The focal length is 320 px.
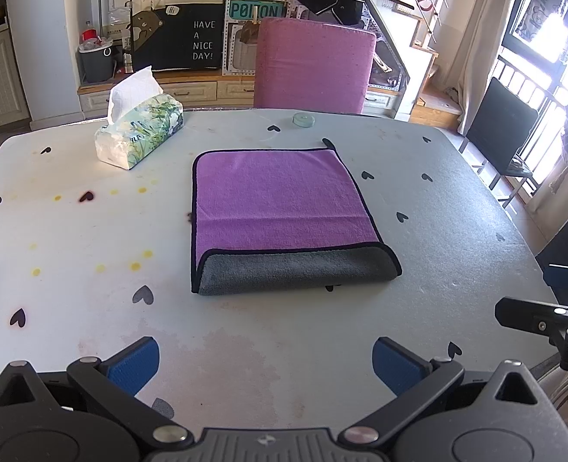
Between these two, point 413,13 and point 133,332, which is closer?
point 133,332

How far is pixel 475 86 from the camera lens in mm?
2393

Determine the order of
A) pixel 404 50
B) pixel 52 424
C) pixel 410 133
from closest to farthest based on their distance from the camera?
pixel 52 424 → pixel 410 133 → pixel 404 50

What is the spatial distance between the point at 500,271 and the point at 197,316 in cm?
54.6

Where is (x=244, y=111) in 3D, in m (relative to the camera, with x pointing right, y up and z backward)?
(-0.089, 0.282, -0.717)

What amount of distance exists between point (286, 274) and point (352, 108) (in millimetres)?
1972

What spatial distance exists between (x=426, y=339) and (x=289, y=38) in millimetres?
1804

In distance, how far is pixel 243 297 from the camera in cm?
40.2

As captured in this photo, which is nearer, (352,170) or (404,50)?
(352,170)

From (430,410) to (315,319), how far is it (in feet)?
1.105

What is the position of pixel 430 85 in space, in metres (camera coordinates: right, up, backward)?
(1.485, 1.499, -2.794)

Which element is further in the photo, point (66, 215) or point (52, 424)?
point (66, 215)

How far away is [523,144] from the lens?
1.391 m

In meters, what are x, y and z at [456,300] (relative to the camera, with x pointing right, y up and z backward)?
(0.278, -0.104, -0.456)

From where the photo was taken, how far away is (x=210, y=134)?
0.636 m

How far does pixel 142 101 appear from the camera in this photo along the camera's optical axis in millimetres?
536

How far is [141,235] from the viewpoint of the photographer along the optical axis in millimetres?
440

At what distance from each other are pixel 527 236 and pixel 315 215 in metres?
2.231

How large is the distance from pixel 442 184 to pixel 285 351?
0.526 m

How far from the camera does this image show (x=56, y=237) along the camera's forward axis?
1.349ft

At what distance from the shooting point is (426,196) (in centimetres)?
62.1

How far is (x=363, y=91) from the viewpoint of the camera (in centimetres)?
203.8

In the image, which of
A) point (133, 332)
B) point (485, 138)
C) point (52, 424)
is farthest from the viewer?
point (485, 138)
